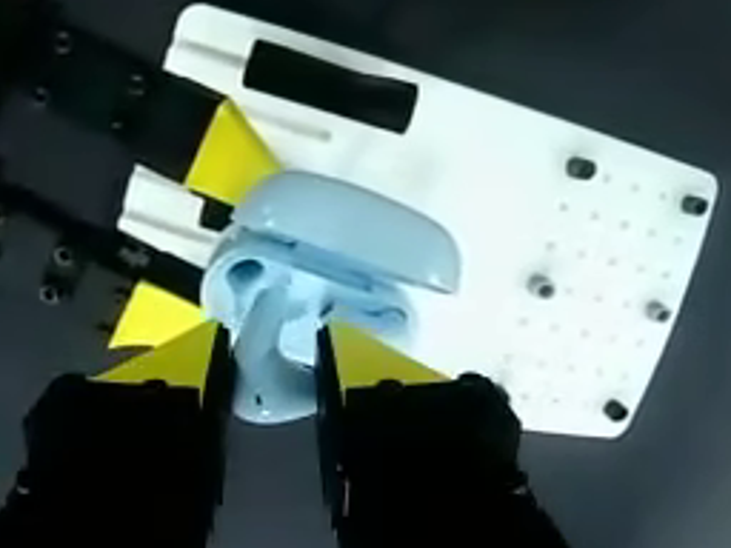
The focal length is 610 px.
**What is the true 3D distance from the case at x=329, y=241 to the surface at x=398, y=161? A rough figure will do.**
0.16 m.

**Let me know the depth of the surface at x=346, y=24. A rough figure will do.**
0.25 m.

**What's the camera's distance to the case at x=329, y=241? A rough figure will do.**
0.12 m.

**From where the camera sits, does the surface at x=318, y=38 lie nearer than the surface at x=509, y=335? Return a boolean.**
True

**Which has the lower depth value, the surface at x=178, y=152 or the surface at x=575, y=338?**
The surface at x=178, y=152.

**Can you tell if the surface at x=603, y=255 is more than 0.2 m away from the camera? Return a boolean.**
True

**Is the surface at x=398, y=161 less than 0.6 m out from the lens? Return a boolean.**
True

